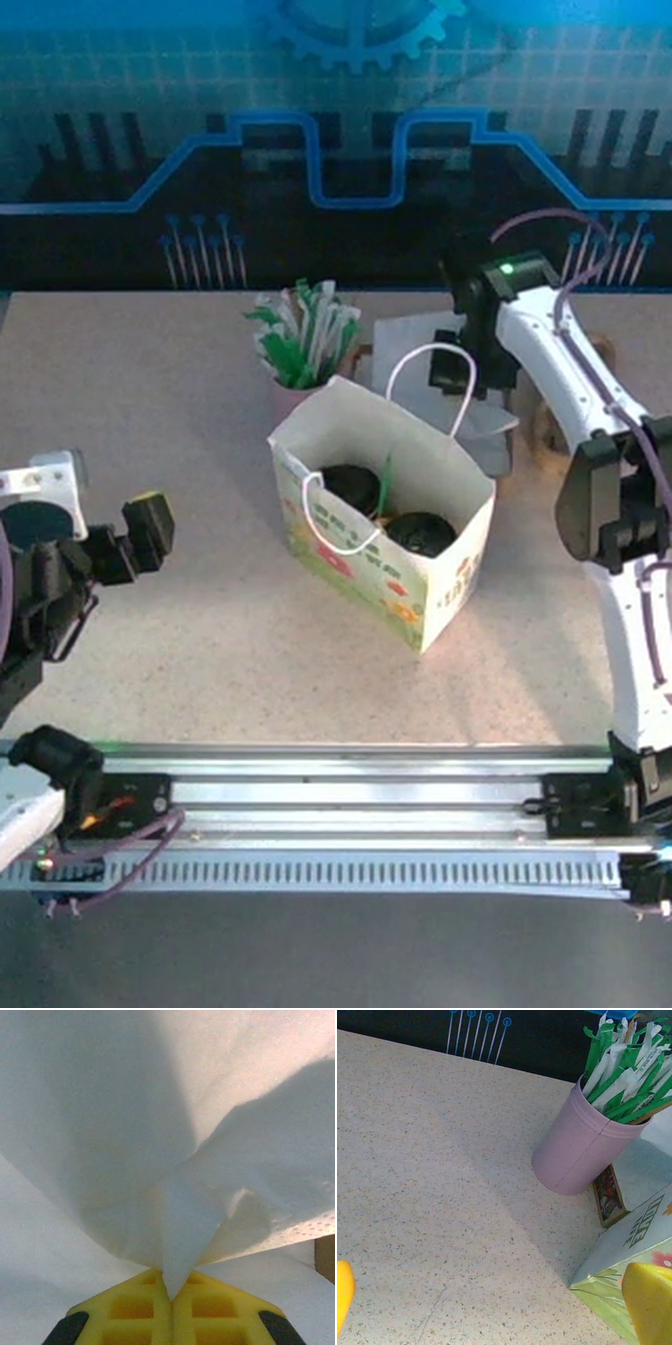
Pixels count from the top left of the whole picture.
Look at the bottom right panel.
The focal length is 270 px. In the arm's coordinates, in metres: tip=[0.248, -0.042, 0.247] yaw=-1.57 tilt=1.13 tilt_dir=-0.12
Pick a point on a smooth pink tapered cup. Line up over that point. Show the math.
Smooth pink tapered cup: at (578, 1149)
Going straight down, the gripper lands at: (430, 1343)
Offset right in the image: about 0.157 m
Offset up in the image: about 0.216 m
Image right, in the arm's axes = (cos(yaw), sin(yaw)) = (cos(-1.57), sin(-1.57)) = (0.001, -1.000)
Image up, in the arm's axes = (-sin(yaw), cos(yaw)) = (1.000, 0.001)
Move = offset right * image right + offset up * image up = 0.157 * (0.001, -1.000) + 0.216 * (1.000, 0.001) = (0.216, -0.157) m
Goal = tip + move = (0.248, -0.042) + (0.216, -0.157) = (0.464, -0.199) m
Distance to move = sqrt(0.216^2 + (-0.157)^2) = 0.267 m
Lined up to begin with (within 0.02 m)? 0.267 >= 0.02, so no
